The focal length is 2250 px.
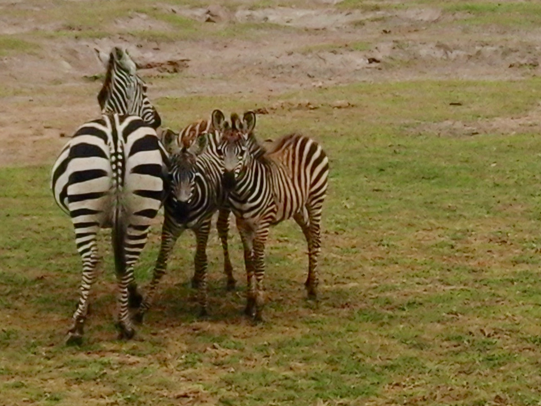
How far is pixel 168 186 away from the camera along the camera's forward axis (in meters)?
14.9

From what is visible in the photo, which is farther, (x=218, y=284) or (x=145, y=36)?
(x=145, y=36)

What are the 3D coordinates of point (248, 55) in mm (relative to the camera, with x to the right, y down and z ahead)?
(-402, -2696, 41246)

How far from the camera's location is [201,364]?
13.7 metres

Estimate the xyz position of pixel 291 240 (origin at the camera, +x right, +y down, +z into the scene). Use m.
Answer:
(0.18, 0.32, 19.19)

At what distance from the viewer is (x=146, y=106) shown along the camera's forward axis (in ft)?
59.3

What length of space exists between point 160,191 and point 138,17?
107ft

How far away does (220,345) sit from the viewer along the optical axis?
46.8 feet

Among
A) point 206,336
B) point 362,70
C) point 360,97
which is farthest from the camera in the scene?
point 362,70

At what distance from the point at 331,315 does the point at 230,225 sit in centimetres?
467

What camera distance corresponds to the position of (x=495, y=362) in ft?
44.7

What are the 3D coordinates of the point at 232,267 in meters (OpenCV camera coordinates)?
(-0.29, 0.49, 17.09)

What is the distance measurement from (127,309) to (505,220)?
20.5ft

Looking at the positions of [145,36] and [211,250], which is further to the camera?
[145,36]

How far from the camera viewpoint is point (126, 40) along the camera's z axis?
42.7 metres

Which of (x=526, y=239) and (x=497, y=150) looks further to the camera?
(x=497, y=150)

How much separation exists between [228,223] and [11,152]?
28.3 feet

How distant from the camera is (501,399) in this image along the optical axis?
1259 centimetres

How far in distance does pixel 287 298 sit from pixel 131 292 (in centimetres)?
141

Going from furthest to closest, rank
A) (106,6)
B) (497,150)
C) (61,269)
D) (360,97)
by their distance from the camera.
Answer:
(106,6)
(360,97)
(497,150)
(61,269)

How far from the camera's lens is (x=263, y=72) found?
38780 mm

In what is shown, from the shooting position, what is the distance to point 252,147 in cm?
1537

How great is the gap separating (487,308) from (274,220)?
5.22ft
